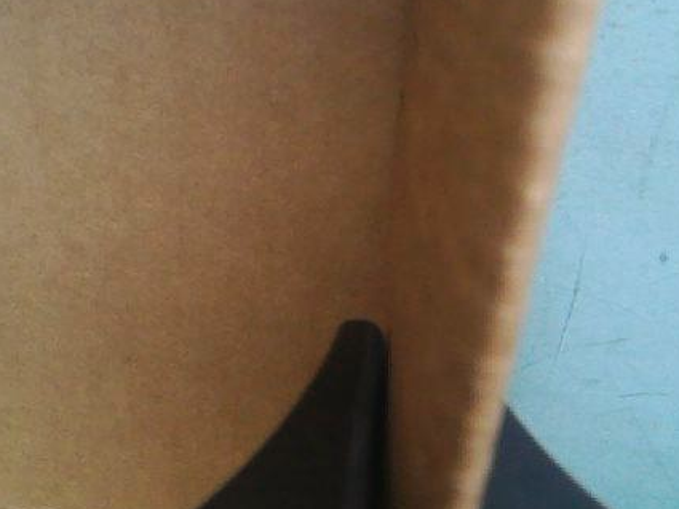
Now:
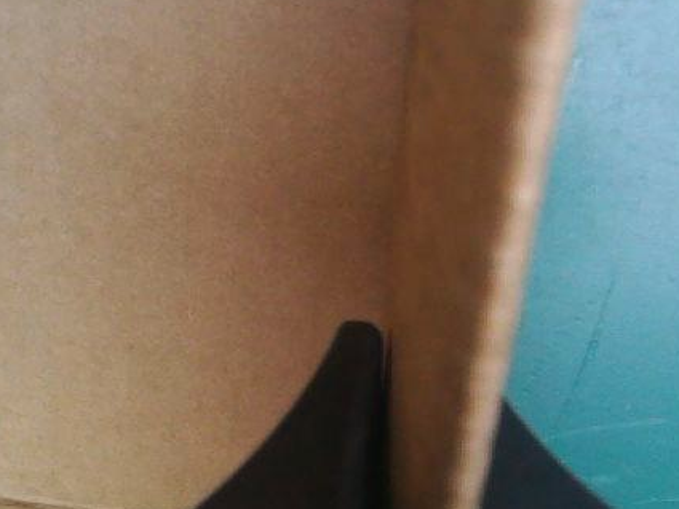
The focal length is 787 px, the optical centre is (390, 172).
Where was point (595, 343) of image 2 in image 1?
[576, 290]
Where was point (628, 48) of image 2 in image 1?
[576, 122]
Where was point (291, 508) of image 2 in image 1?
on the gripper
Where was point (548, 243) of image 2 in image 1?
[544, 229]
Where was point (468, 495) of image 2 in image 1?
on the gripper
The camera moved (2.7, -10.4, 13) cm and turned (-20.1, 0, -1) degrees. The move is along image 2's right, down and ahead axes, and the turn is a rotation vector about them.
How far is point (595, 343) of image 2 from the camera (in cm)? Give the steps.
In image 1: (576, 290)
Lens distortion: small
With the camera's turn undone = (576, 290) rotated by (20.1, 0, 1) degrees = (578, 14)
Parallax in y = 14 − 343 = -329 px
Pixels from centre = 14 − 172 = -158 px
Depth = (focal length × move down − pixels from centre × move ahead) ÷ parallax = (787 × (-10.4) − (-158) × 13) ÷ (-329) = (-8184.8 − (-2054)) ÷ (-329) = -6130.8 ÷ (-329) = 18.6 cm
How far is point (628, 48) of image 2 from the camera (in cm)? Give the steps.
In image 1: (576, 122)
Lens distortion: small
With the camera's turn undone = (576, 122) rotated by (20.1, 0, 1) degrees = (596, -170)
Parallax in y = -170 − 48 = -218 px
Pixels from centre = -170 − 172 = -342 px
Depth = (focal length × move down − pixels from centre × move ahead) ÷ parallax = (787 × (-10.4) − (-342) × 13) ÷ (-218) = (-8184.8 − (-4446)) ÷ (-218) = -3738.8 ÷ (-218) = 17.2 cm
